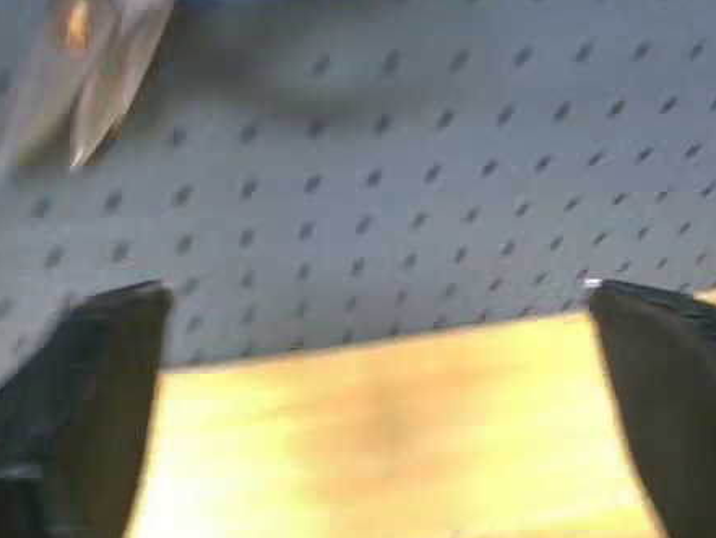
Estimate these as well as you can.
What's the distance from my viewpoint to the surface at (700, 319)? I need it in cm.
8.4 centimetres

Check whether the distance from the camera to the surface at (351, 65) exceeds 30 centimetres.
no

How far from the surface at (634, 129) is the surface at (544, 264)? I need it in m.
0.075 metres

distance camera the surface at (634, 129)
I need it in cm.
25.3 centimetres

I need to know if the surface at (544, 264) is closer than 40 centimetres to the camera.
yes

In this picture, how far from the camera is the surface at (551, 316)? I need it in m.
0.336 metres

